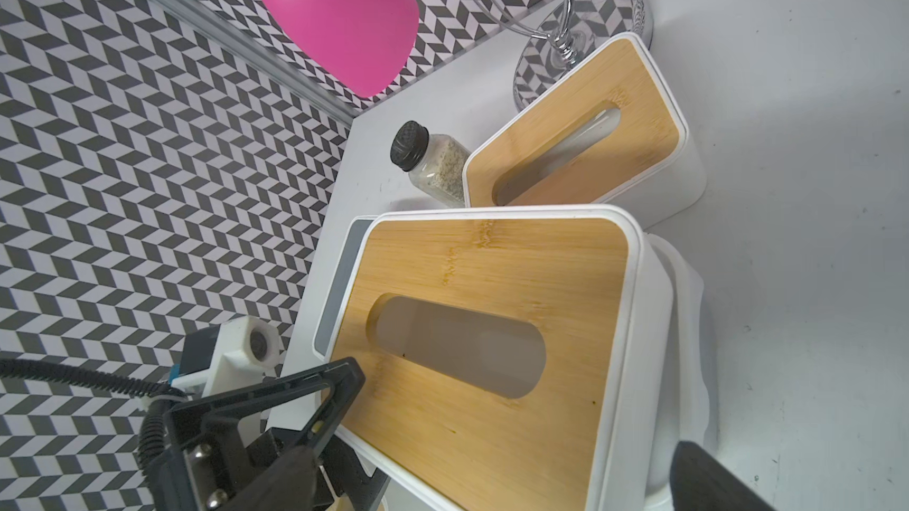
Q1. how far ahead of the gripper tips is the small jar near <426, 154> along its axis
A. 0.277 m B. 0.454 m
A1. A.

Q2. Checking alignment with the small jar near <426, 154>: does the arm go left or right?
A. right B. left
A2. B.

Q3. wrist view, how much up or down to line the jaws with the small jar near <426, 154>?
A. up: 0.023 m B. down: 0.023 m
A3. A.

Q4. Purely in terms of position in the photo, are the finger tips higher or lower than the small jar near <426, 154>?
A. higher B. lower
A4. B.

